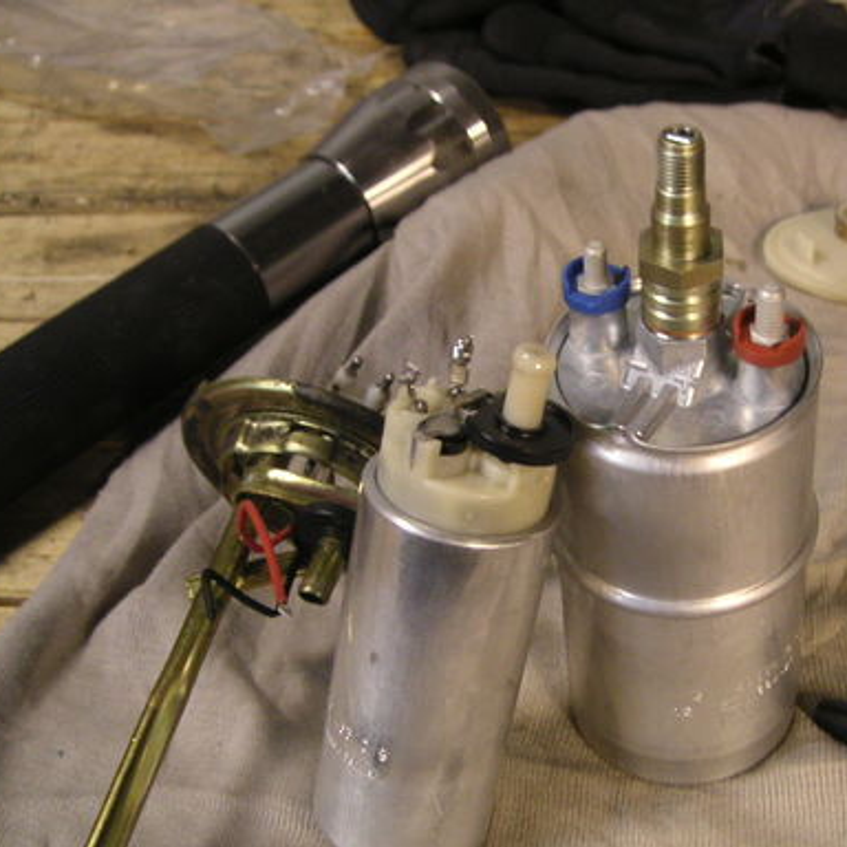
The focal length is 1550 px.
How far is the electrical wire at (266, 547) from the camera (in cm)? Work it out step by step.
Edges: (237, 503), (287, 605)
Real size ~ 3.1 cm
Size in pixels = sqrt((287 - 237)**2 + (605 - 503)**2) = 114 px
Depth = focal length * real size / size in pixels = 1550 * 3.1 / 114 = 42.1 cm
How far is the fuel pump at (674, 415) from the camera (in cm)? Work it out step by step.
Edges: (682, 124), (694, 784)
Real size ~ 15.1 cm
Size in pixels = sqrt((694 - 682)**2 + (784 - 124)**2) = 660 px
Depth = focal length * real size / size in pixels = 1550 * 15.1 / 660 = 35.5 cm
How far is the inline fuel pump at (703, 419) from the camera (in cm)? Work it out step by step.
Edges: (687, 127), (687, 786)
Real size ~ 15.1 cm
Size in pixels = 786 - 127 = 659 px
Depth = focal length * real size / size in pixels = 1550 * 15.1 / 659 = 35.5 cm
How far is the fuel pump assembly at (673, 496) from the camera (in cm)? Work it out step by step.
Edges: (681, 124), (694, 786)
Real size ~ 15.2 cm
Size in pixels = sqrt((694 - 681)**2 + (786 - 124)**2) = 662 px
Depth = focal length * real size / size in pixels = 1550 * 15.2 / 662 = 35.6 cm
